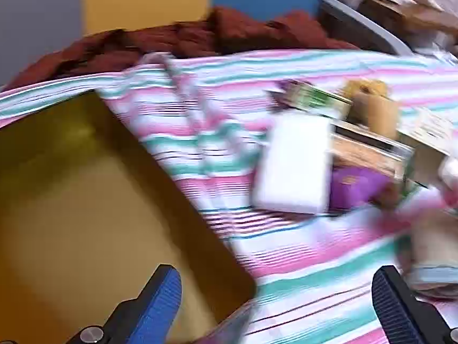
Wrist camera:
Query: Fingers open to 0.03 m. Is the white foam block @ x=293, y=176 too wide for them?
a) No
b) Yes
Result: b) Yes
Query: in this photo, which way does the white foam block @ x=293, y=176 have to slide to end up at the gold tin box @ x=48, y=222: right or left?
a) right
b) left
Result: b) left
